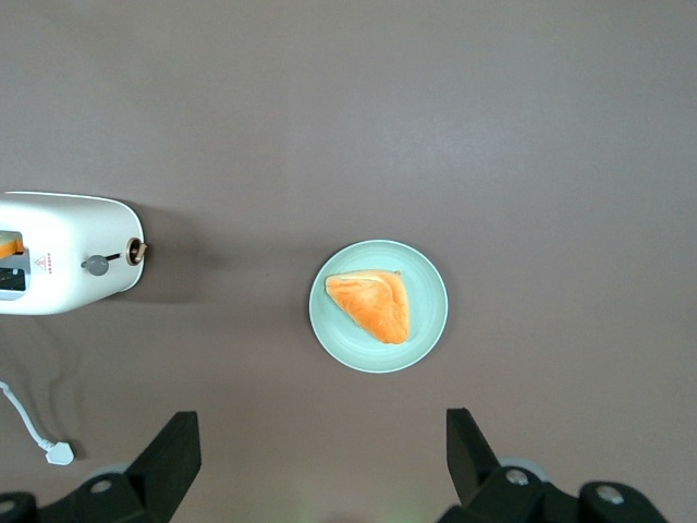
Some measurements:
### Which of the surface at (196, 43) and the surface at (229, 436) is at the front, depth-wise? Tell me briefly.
The surface at (196, 43), I think.

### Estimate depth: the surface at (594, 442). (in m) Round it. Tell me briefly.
Somewhere near 0.66 m.

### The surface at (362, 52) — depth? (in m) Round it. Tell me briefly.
0.57 m from the camera.

